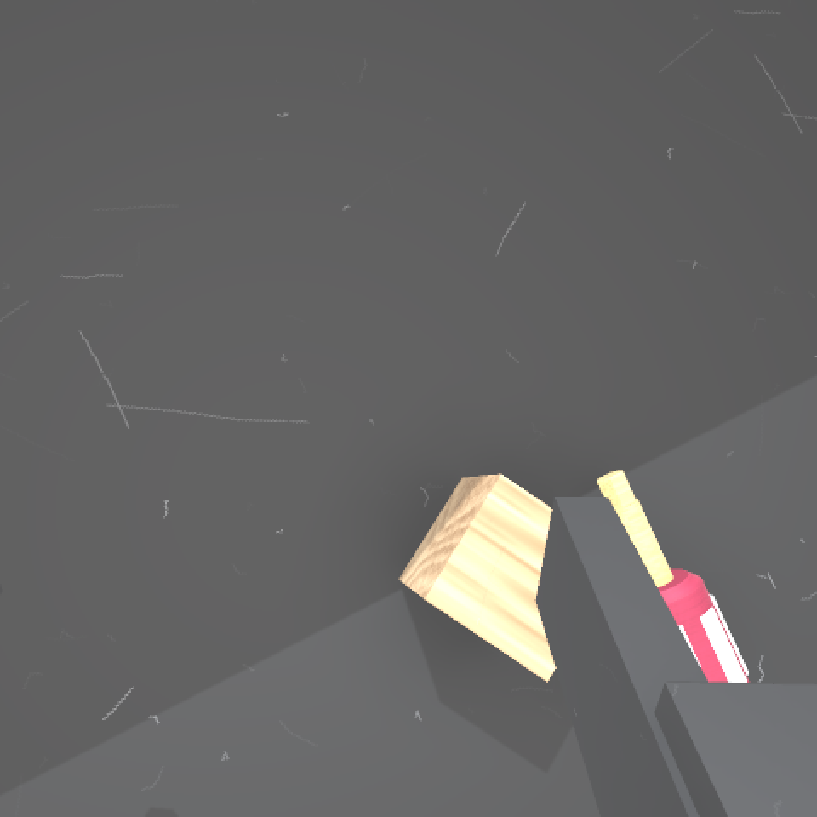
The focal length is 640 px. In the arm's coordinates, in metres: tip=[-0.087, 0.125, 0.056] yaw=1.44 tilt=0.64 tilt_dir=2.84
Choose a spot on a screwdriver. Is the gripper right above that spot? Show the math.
Screwdriver: pixel (679, 591)
Spot straight below the gripper: (274, 518)
Offset right in the picture: about 0.122 m
Offset up in the picture: about -0.019 m
Picture right, in the arm's axes = (cos(yaw), sin(yaw)) = (cos(1.44), sin(1.44)) = (0.130, 0.991)
Picture up, in the arm's axes = (-sin(yaw), cos(yaw)) = (-0.991, 0.130)
Move = offset right * picture right + offset up * picture up = 0.122 * (0.130, 0.991) + (-0.019) * (-0.991, 0.130) = (0.035, 0.118) m
Target = tip + move = (-0.087, 0.125) + (0.035, 0.118) = (-0.052, 0.243) m
Length of the move = sqrt(0.035^2 + 0.118^2) = 0.123 m
Lined up (within 0.02 m)? 0.123 >= 0.02, so no
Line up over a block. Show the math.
Block: pixel (489, 565)
Spot straight below the gripper: (274, 518)
Offset right in the picture: about 0.058 m
Offset up in the picture: about -0.011 m
Picture right, in the arm's axes = (cos(yaw), sin(yaw)) = (cos(1.44), sin(1.44)) = (0.130, 0.991)
Picture up, in the arm's axes = (-sin(yaw), cos(yaw)) = (-0.991, 0.130)
Move = offset right * picture right + offset up * picture up = 0.058 * (0.130, 0.991) + (-0.011) * (-0.991, 0.130) = (0.018, 0.056) m
Target = tip + move = (-0.087, 0.125) + (0.018, 0.056) = (-0.069, 0.181) m
Length of the move = sqrt(0.018^2 + 0.056^2) = 0.059 m
Already lined up (within 0.02 m)? 0.059 >= 0.02, so no
